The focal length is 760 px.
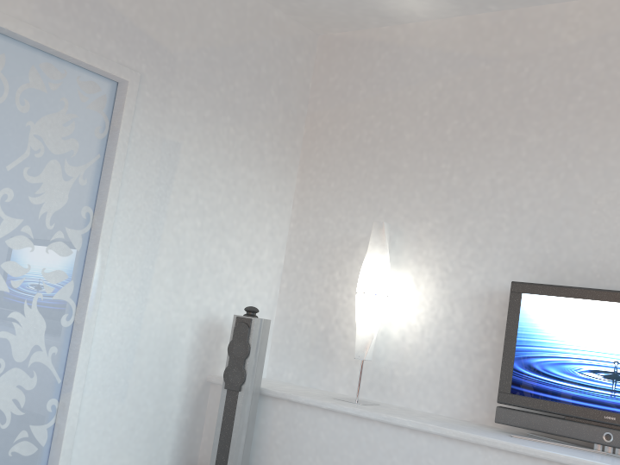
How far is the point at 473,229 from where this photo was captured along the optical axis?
520 centimetres

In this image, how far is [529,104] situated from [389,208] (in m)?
1.24

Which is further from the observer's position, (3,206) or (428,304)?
(428,304)

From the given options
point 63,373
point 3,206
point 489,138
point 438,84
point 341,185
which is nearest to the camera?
point 3,206

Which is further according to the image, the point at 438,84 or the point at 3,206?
the point at 438,84

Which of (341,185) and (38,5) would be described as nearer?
(38,5)

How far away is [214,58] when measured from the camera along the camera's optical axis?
5488 mm

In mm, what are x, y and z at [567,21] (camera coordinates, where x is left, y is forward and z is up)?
(-1722, 5054, 1411)

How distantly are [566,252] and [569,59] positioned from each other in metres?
1.30

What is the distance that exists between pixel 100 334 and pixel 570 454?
2869mm

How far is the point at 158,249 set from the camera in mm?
5170

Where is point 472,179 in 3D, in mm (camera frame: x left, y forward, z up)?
(-1127, 5279, 366)

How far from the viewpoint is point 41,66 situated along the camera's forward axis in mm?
4546

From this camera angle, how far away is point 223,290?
5672 mm

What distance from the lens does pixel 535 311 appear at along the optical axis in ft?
15.0

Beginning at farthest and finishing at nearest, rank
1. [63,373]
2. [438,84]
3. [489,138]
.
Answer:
[438,84] → [489,138] → [63,373]

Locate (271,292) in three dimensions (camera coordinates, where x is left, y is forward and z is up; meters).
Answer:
(0.31, 6.08, -0.48)

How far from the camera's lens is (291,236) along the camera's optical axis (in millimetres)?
6189

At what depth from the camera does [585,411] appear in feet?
14.1

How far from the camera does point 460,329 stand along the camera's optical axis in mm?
5120

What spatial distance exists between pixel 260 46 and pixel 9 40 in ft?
6.60

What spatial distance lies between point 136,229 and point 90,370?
0.93 metres

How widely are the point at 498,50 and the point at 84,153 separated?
2.89 m
